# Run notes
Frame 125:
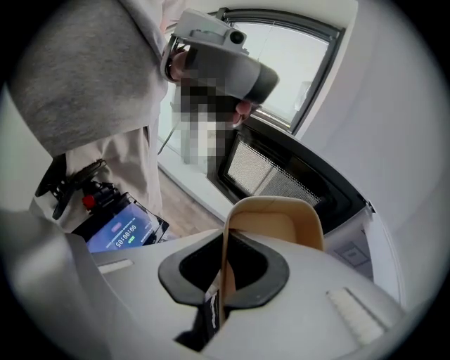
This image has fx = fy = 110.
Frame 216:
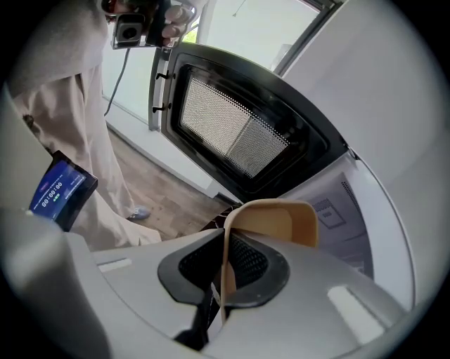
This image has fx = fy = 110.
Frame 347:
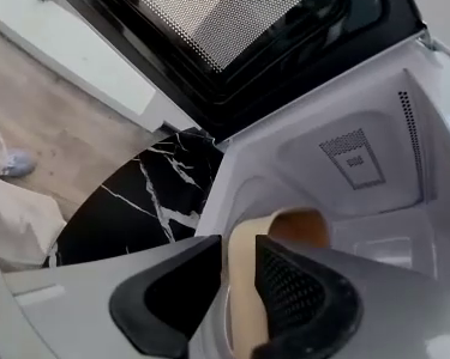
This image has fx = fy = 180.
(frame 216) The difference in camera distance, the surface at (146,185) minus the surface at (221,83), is 636 mm.
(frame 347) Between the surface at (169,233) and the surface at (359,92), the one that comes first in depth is the surface at (359,92).
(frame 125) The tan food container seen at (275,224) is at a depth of 130 mm.
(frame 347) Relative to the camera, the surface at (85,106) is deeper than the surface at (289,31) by 578 mm.
